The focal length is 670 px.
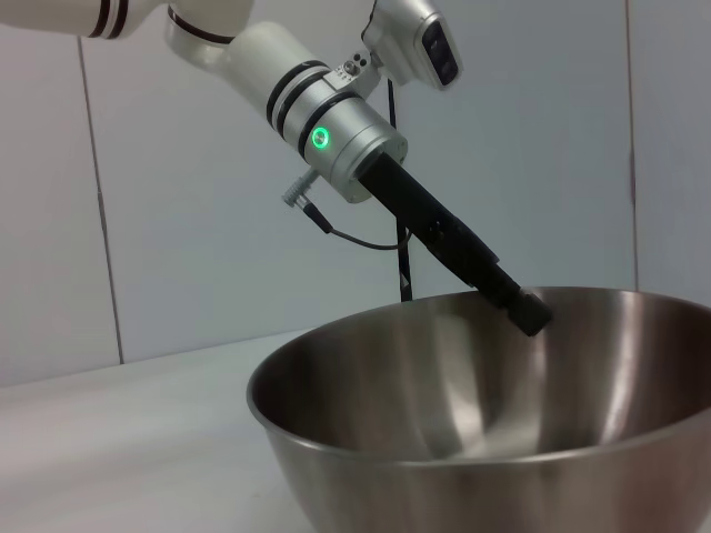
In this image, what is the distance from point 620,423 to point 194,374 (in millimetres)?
505

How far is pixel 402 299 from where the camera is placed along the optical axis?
40.09 inches

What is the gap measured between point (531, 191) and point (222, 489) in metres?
0.478

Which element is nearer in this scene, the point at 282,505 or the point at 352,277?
the point at 282,505

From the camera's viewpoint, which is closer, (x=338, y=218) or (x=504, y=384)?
(x=504, y=384)

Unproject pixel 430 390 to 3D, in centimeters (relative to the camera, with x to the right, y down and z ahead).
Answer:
(4.2, 7.6, 42.1)

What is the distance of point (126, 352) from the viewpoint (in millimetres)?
832

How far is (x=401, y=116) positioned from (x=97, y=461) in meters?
0.626

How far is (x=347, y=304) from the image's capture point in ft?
3.194

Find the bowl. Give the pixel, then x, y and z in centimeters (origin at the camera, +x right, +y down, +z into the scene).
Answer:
(489, 412), at (7.7, 8.8, 41.3)

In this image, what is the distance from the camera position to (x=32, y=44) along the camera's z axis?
0.738m

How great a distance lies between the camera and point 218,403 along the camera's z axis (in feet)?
2.112

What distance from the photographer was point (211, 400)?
658mm

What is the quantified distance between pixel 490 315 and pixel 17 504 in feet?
1.117

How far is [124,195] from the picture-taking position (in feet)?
2.646

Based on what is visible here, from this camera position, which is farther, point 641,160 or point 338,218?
point 338,218

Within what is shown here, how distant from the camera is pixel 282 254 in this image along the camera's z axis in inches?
36.06

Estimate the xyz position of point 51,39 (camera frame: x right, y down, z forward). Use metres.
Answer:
(-0.342, -0.252, 0.747)
